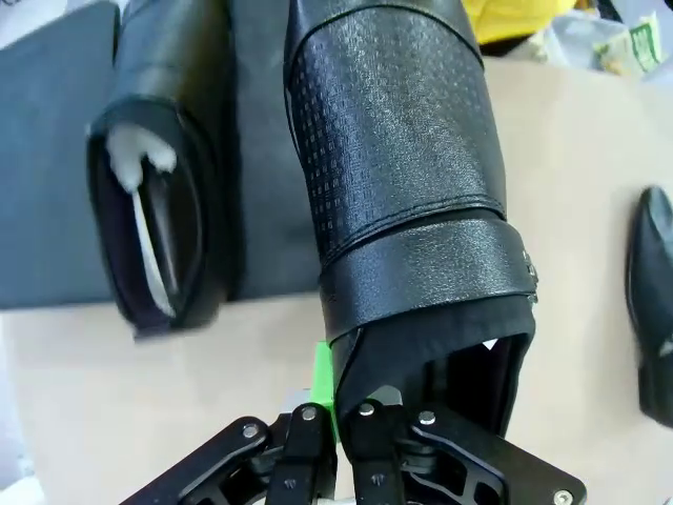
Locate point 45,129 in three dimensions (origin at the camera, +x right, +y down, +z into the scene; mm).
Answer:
(-244, -107, 238)

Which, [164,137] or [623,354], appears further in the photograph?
[623,354]

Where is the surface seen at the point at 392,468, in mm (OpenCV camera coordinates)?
(12, 49, 79)

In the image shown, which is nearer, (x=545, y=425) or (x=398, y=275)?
(x=398, y=275)

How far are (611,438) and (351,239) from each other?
435 mm

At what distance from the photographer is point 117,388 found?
32.3cm

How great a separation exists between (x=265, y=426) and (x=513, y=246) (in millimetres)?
88

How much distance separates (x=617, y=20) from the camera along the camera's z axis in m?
1.22

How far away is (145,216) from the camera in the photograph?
22.3cm

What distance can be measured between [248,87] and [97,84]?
0.414 feet

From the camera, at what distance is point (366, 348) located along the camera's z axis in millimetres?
104

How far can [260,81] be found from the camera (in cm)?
24.3

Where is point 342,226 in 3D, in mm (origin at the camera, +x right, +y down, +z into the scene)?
(1, -10, 114)

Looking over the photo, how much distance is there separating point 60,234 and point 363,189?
277 mm

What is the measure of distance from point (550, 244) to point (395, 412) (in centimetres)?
31.0

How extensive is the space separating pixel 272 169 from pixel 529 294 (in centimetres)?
19.7

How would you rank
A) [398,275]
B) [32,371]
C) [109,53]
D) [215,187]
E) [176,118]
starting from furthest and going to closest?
[32,371] > [109,53] > [215,187] > [176,118] > [398,275]

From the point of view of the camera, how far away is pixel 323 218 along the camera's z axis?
0.12 metres

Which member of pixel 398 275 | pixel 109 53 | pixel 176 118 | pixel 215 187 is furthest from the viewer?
pixel 109 53

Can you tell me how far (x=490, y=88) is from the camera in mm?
345

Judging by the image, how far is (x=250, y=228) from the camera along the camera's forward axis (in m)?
0.27

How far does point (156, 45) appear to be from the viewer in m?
0.17

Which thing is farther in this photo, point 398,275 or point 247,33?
point 247,33
